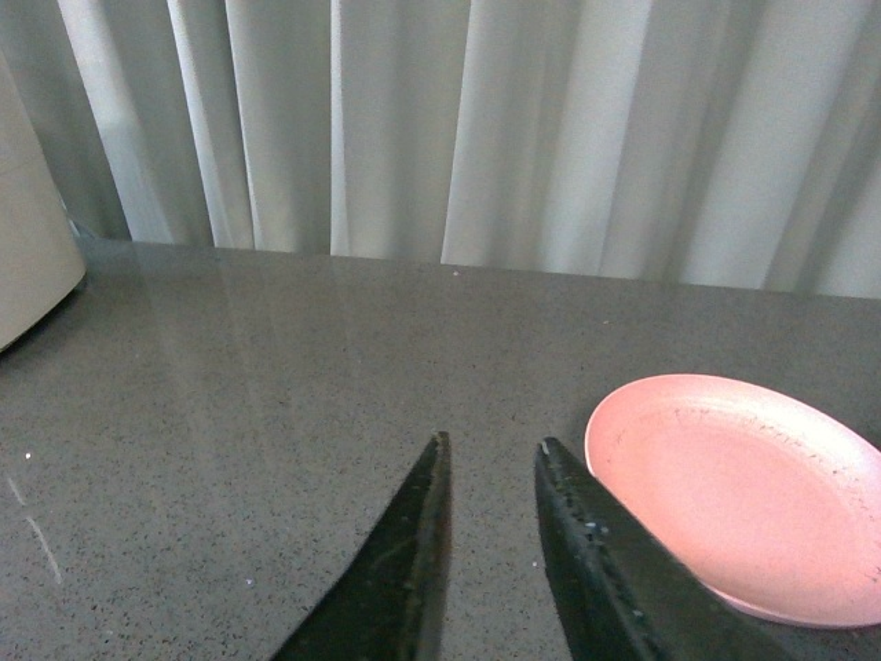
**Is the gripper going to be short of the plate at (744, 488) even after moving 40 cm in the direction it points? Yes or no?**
no

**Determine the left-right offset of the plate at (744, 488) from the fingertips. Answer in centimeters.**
21.7 right

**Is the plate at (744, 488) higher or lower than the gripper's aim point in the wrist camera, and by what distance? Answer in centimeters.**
22.9 down

